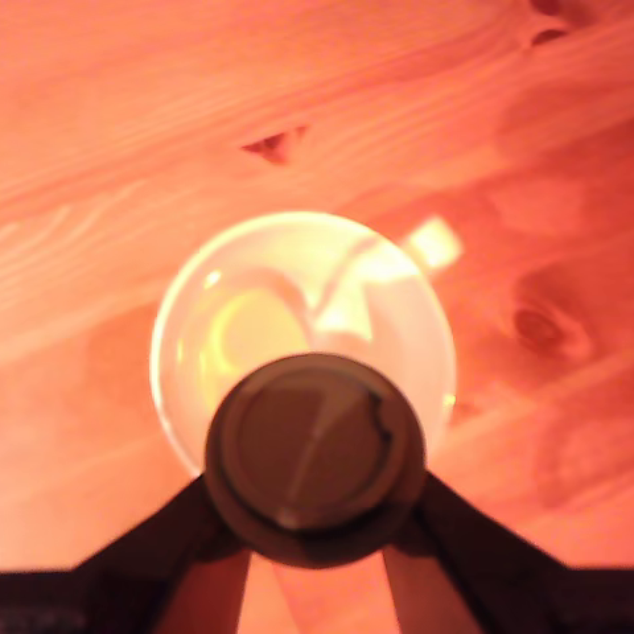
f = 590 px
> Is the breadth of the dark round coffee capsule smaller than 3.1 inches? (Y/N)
Y
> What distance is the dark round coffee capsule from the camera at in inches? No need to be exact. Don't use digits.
four inches
